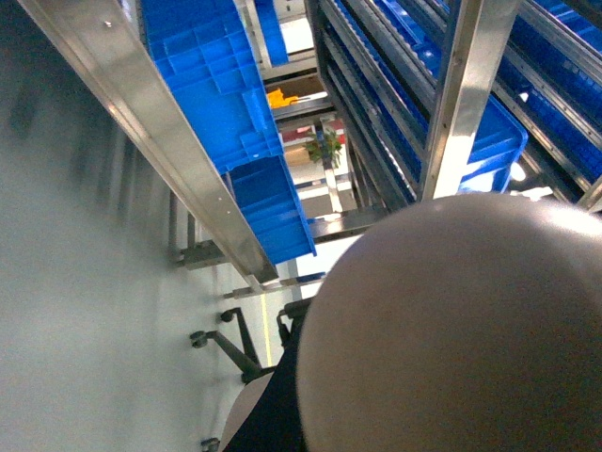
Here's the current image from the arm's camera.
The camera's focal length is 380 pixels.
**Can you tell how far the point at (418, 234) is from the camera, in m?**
roughly 0.074 metres

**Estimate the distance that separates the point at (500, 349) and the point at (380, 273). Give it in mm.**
roughly 24 millimetres

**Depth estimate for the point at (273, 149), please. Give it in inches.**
roughly 32.5 inches

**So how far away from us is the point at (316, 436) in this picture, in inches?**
roughly 2.9 inches

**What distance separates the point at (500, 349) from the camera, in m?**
roughly 0.061 metres

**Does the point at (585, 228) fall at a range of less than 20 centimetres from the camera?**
yes

